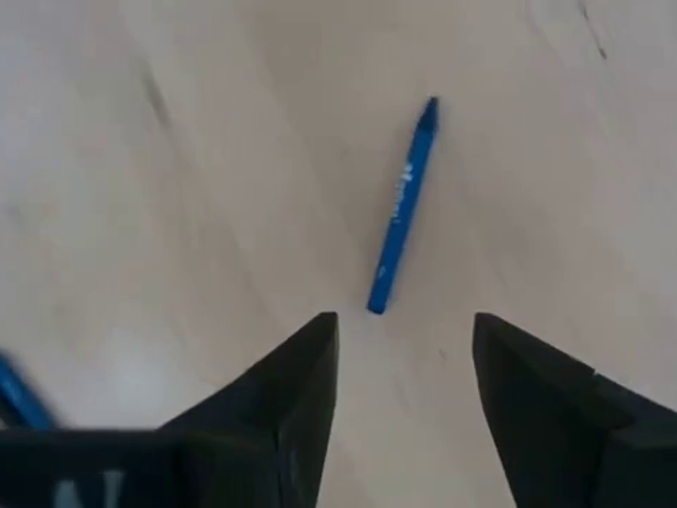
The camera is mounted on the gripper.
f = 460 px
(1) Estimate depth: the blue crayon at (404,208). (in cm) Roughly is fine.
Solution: Approximately 18 cm
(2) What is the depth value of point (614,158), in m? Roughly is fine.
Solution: Approximately 0.16 m
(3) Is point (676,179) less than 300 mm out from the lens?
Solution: Yes
